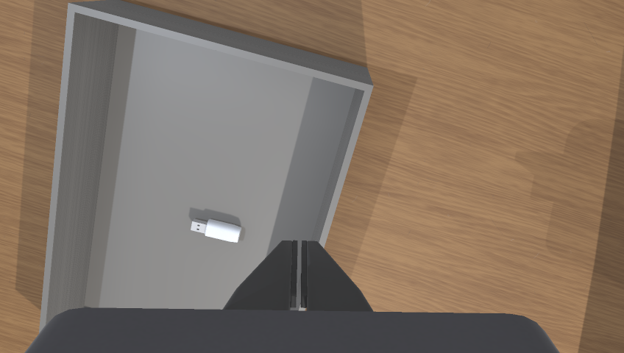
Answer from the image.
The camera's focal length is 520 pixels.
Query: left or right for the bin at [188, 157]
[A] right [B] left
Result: [B] left
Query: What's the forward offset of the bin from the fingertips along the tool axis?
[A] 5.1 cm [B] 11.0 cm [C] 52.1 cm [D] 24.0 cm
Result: [D] 24.0 cm
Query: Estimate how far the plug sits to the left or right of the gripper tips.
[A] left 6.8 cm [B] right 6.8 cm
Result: [A] left 6.8 cm
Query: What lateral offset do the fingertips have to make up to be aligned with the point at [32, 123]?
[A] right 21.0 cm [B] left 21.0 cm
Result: [B] left 21.0 cm
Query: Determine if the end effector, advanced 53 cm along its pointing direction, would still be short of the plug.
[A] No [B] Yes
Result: [A] No
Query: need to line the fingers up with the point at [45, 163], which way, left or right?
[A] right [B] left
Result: [B] left
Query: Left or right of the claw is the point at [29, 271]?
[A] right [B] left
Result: [B] left
